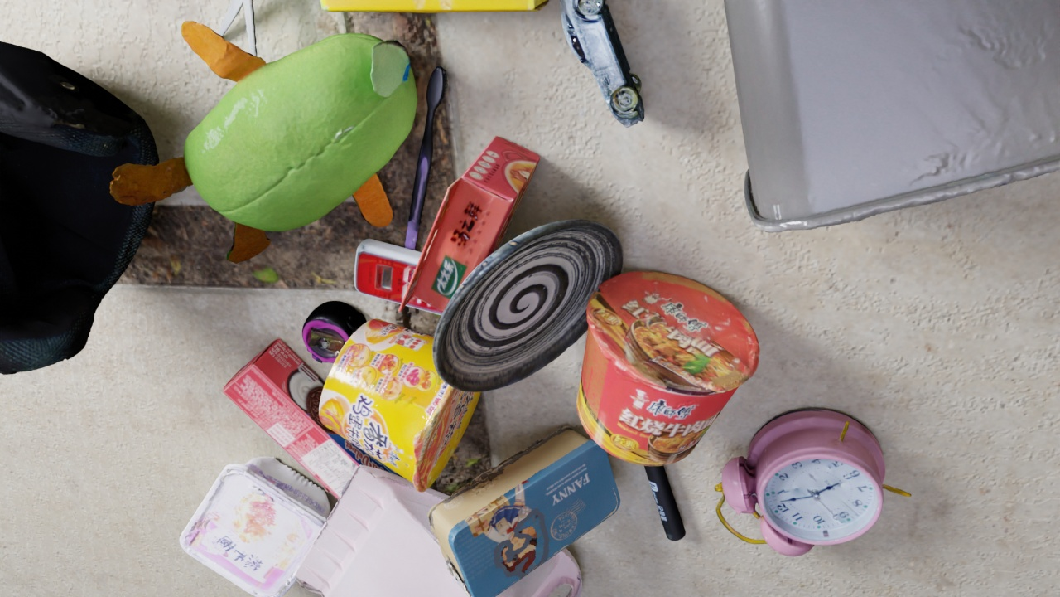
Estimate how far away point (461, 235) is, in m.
0.57
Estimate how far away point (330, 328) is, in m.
0.70
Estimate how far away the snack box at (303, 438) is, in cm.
77.7
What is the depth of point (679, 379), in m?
0.57
